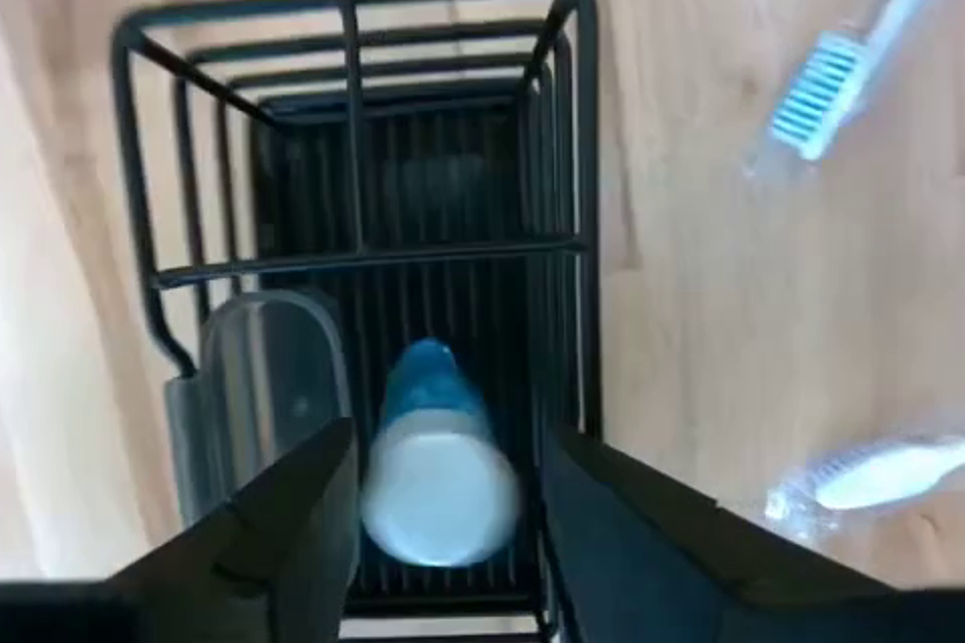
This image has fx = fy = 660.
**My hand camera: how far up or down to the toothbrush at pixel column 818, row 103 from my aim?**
Moving 0.055 m up aligns it.

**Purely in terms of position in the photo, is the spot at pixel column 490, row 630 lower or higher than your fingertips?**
In the photo, the spot at pixel column 490, row 630 appears lower than the fingertips.

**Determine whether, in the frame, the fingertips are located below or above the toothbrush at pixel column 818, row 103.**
In the frame, the fingertips are below the toothbrush at pixel column 818, row 103.

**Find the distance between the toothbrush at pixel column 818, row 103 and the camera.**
The depth is 0.179 m.

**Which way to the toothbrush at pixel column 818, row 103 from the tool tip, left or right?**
right

